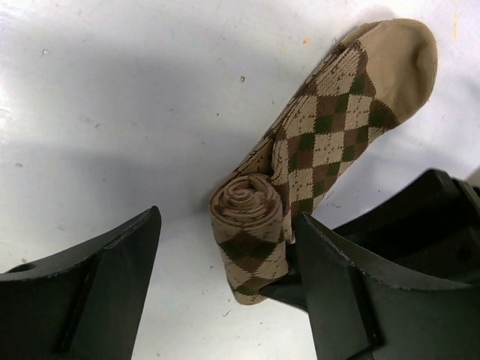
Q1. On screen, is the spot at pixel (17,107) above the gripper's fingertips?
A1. Yes.

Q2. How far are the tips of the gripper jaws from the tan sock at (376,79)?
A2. The straight-line distance between the gripper tips and the tan sock is 13.3 cm.

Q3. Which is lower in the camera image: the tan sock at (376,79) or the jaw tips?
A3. In the camera image, the jaw tips appear lower than the tan sock at (376,79).

